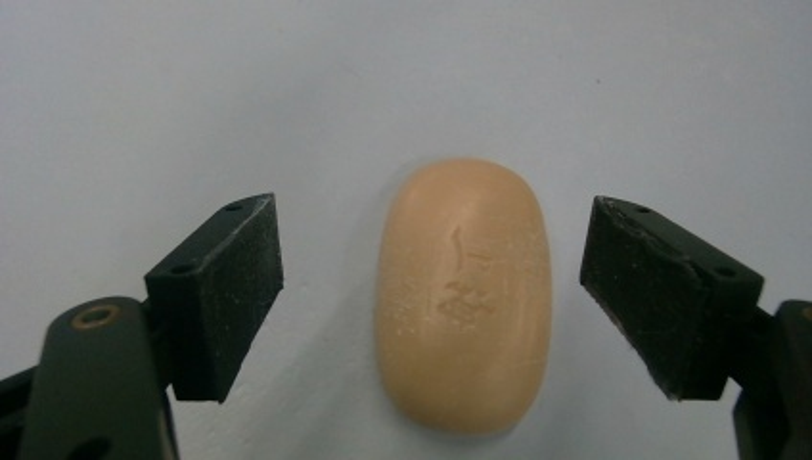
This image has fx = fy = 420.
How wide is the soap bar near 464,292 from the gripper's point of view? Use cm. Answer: 5.7 cm
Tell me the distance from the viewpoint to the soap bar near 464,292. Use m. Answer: 0.131 m
